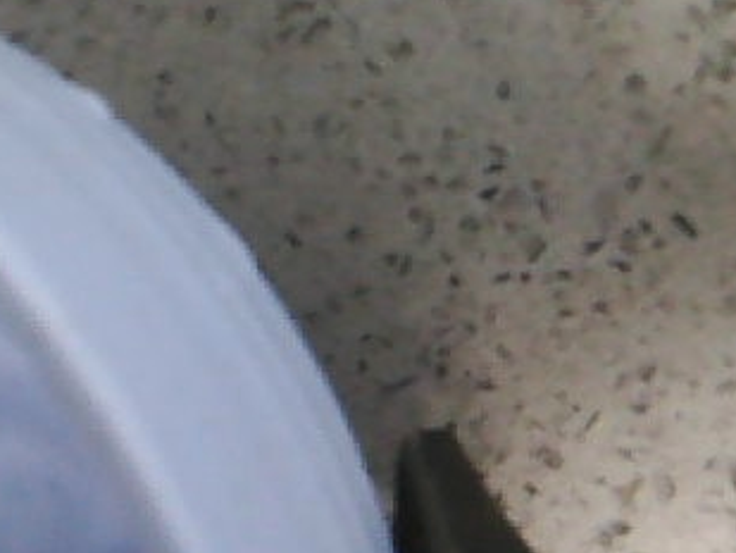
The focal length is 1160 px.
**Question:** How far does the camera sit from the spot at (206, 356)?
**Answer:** The depth is 3.3 in.

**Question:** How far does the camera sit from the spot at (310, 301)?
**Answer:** The depth is 5.4 in.

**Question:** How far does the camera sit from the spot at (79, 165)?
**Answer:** The depth is 3.3 in.

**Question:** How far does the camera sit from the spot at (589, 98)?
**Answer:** The depth is 4.7 in.

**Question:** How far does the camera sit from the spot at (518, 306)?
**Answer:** The depth is 5.1 in.

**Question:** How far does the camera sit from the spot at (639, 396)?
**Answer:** The depth is 5.0 in.

